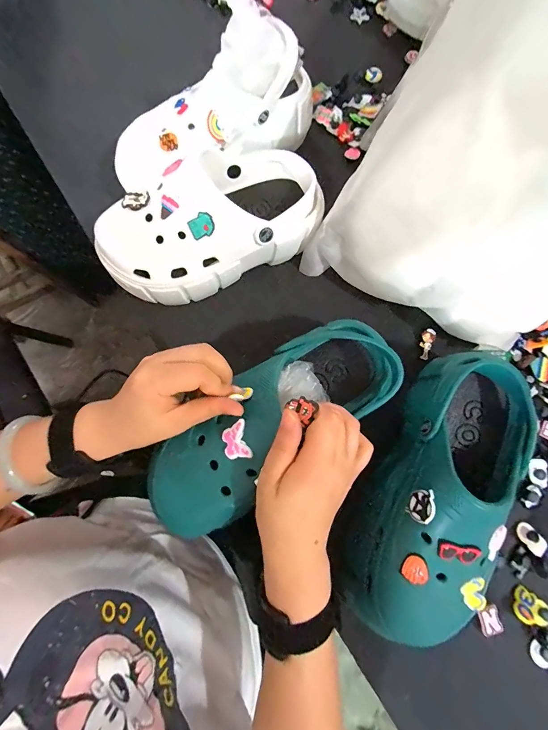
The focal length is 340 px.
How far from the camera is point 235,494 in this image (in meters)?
0.280

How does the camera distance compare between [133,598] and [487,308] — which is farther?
[487,308]

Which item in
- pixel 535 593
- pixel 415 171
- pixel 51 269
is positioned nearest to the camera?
pixel 415 171

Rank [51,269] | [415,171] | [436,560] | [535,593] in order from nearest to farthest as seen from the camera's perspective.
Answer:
1. [436,560]
2. [415,171]
3. [535,593]
4. [51,269]

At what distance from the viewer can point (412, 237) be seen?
33.1 cm

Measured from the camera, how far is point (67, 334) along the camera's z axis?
1162mm

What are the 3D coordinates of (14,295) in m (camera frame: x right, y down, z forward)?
(-0.794, -0.211, 1.039)

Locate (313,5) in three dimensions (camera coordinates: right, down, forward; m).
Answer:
(0.063, -0.570, 0.538)

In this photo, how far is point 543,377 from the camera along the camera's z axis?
38.8 centimetres

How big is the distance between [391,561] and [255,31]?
48.1cm

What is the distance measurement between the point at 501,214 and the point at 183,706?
49.2 cm

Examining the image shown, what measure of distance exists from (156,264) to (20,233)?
78.0cm

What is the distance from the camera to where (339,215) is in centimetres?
35.0

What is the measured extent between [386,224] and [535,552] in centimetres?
36.7

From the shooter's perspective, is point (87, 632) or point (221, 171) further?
point (221, 171)

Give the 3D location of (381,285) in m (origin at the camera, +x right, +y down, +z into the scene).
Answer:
(0.120, -0.089, 0.378)

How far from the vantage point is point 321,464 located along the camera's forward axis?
23.7 centimetres

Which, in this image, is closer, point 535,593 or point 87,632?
point 87,632

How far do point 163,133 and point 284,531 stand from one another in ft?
1.311

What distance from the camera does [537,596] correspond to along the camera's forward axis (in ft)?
1.134

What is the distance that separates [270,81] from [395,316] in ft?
0.944

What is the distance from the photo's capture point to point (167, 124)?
0.357 metres

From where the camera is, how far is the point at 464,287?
0.337m
